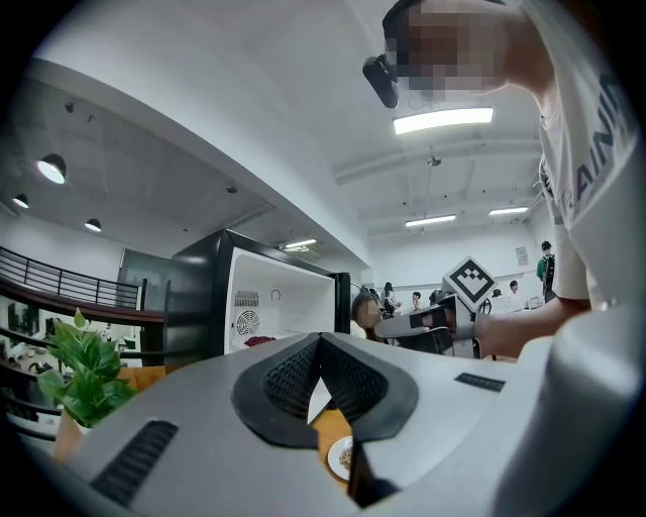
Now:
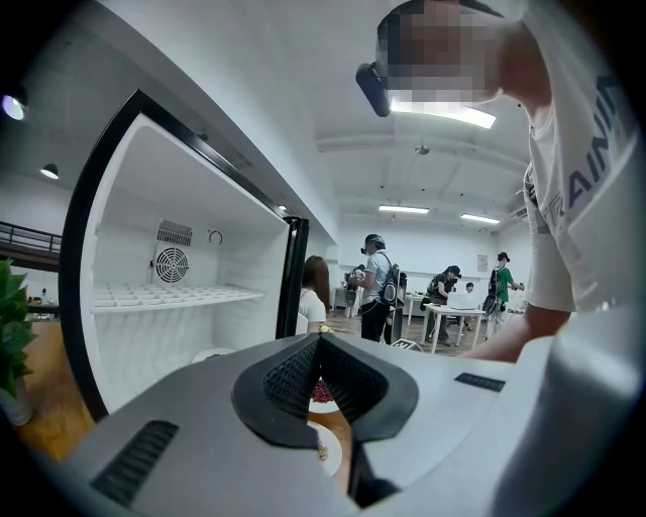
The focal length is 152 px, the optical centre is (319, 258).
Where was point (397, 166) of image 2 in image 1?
[414, 180]
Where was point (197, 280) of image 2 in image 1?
[265, 331]
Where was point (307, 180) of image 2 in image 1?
[332, 213]
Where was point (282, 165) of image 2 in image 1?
[308, 206]
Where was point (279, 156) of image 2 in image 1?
[304, 198]
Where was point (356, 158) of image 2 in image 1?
[373, 182]
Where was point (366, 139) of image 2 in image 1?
[379, 163]
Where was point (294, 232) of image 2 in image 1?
[338, 284]
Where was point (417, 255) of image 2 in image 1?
[453, 264]
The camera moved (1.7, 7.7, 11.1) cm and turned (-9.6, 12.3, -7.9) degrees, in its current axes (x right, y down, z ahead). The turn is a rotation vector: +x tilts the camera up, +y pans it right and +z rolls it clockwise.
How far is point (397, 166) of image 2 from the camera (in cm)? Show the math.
Same point in image 1: (414, 180)
Lens distortion: too large to triangulate
Depth by eye ~ 269.4 cm
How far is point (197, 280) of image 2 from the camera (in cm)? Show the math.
Same point in image 1: (265, 331)
Lens distortion: too large to triangulate
Depth by eye ~ 34.8 cm
